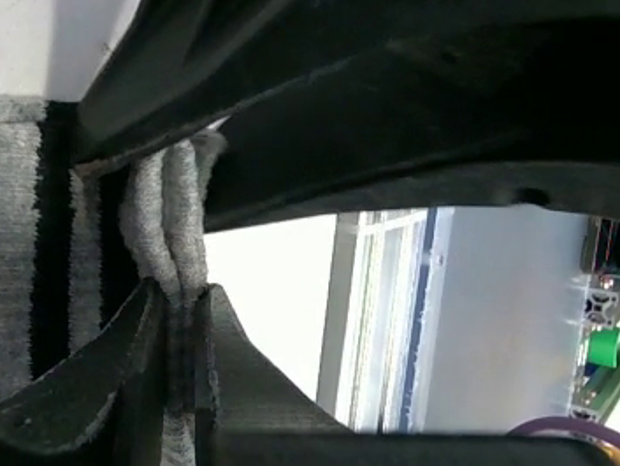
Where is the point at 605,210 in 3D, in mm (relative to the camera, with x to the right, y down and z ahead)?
(47, -4, 118)

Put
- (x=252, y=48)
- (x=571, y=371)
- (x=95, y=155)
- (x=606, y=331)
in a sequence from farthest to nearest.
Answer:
1. (x=606, y=331)
2. (x=571, y=371)
3. (x=95, y=155)
4. (x=252, y=48)

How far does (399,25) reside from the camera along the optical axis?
0.09 meters

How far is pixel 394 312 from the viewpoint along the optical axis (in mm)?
305

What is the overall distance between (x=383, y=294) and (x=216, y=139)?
0.537ft

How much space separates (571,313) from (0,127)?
24.31 inches

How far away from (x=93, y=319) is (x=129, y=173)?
0.04m

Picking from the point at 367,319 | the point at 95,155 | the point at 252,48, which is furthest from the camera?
the point at 367,319

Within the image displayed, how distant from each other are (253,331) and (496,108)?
0.12m

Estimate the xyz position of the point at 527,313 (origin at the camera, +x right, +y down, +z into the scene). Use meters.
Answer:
(0.153, 0.057, 0.516)

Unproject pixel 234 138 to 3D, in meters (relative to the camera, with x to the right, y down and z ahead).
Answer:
(-0.016, -0.020, 0.147)

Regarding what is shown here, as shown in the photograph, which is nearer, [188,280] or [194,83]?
[194,83]

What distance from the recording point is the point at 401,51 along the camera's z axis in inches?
5.16

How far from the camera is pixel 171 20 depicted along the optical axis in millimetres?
126

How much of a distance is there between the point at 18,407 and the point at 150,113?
0.06 metres

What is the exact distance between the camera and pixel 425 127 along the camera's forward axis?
121 millimetres

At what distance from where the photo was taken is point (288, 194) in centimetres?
13.3

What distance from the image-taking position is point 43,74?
13.4cm

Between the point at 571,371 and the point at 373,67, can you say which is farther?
the point at 571,371

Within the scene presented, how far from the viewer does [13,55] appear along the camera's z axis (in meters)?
0.13

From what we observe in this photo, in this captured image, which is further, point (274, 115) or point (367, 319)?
point (367, 319)

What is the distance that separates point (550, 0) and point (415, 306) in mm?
255

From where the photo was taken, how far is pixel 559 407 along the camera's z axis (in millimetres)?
681
